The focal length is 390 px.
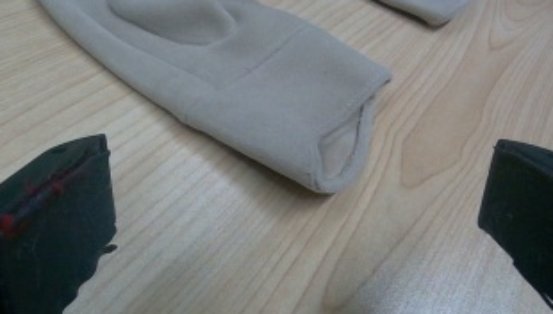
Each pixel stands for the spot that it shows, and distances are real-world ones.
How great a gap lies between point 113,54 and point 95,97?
2.6 centimetres

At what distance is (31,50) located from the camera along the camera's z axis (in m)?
0.162

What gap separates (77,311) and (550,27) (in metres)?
0.303

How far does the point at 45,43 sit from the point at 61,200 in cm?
13.4

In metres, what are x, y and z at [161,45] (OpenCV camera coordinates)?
(-0.054, -0.052, 0.177)

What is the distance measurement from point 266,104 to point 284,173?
37 mm

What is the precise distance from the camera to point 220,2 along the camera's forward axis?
7.85 inches

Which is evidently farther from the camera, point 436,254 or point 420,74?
point 420,74

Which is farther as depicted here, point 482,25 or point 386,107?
point 482,25

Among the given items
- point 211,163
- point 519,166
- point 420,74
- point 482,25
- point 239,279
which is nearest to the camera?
point 519,166

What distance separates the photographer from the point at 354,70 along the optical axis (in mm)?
180

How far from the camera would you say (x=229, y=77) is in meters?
0.170

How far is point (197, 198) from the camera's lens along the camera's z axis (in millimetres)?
132

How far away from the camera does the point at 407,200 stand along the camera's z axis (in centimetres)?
14.6

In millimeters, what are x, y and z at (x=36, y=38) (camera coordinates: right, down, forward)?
(-109, -54, 168)

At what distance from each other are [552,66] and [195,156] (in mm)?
210

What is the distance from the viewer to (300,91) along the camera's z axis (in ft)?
0.570

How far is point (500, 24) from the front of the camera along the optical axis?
0.803ft

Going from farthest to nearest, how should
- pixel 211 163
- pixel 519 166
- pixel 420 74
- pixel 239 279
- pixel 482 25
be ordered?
pixel 482 25 → pixel 420 74 → pixel 211 163 → pixel 239 279 → pixel 519 166

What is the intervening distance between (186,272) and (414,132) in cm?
11.1

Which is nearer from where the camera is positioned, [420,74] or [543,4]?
[420,74]

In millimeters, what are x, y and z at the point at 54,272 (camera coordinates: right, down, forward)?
(-38, 20, 66)

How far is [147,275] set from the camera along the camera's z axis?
0.371 ft
